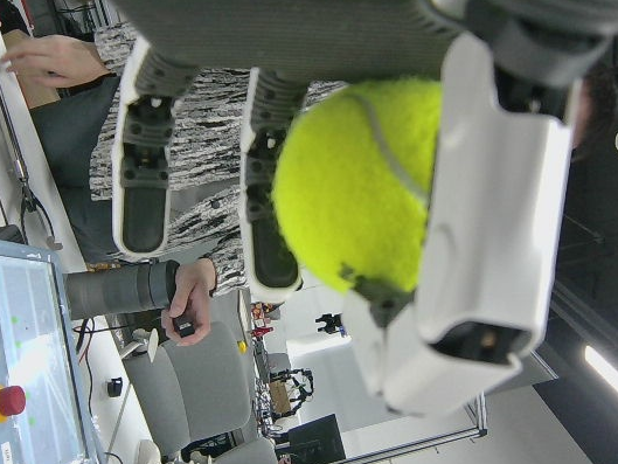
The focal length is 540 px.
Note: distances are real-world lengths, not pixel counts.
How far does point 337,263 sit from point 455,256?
0.032m

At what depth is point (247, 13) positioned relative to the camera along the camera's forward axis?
0.228 ft

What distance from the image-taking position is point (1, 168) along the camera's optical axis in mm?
833

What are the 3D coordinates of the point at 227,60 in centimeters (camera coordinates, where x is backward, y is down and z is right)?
(-8.1, -2.6, -1.2)

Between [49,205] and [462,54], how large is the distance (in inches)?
40.39

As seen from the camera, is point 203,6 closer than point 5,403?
Yes

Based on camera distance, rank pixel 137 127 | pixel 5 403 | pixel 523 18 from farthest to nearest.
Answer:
pixel 5 403 > pixel 137 127 > pixel 523 18

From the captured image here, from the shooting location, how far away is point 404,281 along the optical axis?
8.5 cm

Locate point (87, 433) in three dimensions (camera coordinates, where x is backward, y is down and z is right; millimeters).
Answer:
(-722, 266, -294)

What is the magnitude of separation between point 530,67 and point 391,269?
0.041 m

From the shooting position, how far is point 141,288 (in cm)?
82.6

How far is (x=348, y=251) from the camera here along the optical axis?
8.8 cm

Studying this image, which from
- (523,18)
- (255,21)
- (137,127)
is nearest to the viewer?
(523,18)

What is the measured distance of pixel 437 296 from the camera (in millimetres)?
61

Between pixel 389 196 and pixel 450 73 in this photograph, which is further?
pixel 389 196

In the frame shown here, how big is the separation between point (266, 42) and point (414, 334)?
0.045 meters

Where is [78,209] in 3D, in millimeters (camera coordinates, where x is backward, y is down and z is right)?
(-1000, -41, -427)

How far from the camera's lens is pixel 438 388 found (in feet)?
0.229

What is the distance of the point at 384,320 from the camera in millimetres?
79

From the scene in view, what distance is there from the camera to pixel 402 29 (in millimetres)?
74

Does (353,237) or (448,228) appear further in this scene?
(353,237)

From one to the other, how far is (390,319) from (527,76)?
0.128ft

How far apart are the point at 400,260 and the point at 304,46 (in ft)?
0.116
